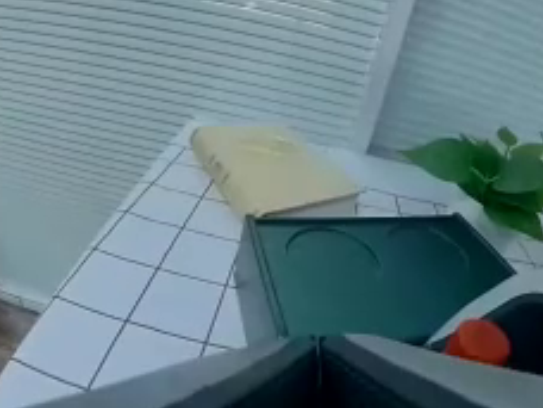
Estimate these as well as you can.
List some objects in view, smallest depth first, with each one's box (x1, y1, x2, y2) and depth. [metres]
1. red cap: [445, 320, 512, 367], 0.164 m
2. dark green tray: [236, 215, 514, 344], 0.296 m
3. yellow book: [191, 126, 360, 217], 0.452 m

